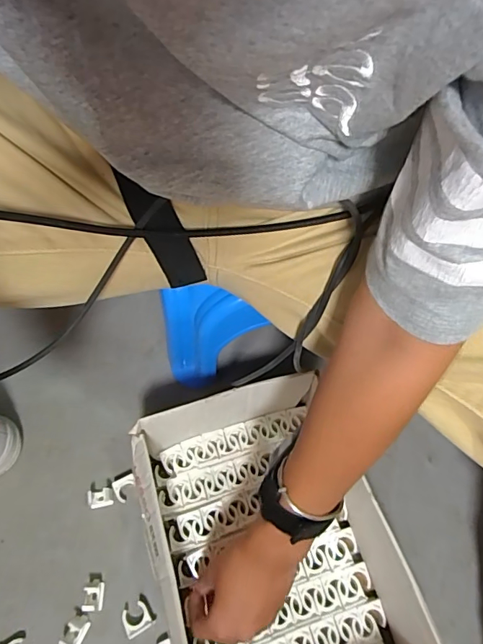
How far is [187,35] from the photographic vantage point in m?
0.180

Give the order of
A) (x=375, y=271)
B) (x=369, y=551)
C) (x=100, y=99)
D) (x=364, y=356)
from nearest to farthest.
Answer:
1. (x=100, y=99)
2. (x=375, y=271)
3. (x=364, y=356)
4. (x=369, y=551)

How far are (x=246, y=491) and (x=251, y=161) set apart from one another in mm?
382

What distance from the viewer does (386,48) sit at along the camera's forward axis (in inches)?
6.91

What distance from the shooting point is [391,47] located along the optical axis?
17.3 centimetres

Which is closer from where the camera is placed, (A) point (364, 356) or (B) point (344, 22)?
(B) point (344, 22)

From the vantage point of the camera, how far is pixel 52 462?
22.04 inches

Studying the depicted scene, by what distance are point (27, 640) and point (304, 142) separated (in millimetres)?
542

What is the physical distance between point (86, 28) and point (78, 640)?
539mm

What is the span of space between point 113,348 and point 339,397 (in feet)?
1.364

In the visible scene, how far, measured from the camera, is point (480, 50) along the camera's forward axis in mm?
139

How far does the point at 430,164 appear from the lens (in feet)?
0.630

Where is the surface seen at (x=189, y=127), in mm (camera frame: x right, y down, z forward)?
(-29, -106, 248)

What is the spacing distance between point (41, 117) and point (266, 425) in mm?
393

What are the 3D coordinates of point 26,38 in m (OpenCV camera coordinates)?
(-0.089, -0.117, 0.187)

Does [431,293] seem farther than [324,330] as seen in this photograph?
No

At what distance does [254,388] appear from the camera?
49.3 cm

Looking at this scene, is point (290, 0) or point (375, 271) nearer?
point (290, 0)

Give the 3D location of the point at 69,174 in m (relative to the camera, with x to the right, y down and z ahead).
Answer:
(-0.122, -0.105, 0.323)

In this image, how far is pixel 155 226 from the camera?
0.340 meters

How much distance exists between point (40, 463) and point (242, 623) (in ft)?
1.007

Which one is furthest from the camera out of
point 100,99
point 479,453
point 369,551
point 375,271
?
point 369,551

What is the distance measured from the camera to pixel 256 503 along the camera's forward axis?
51.2 cm
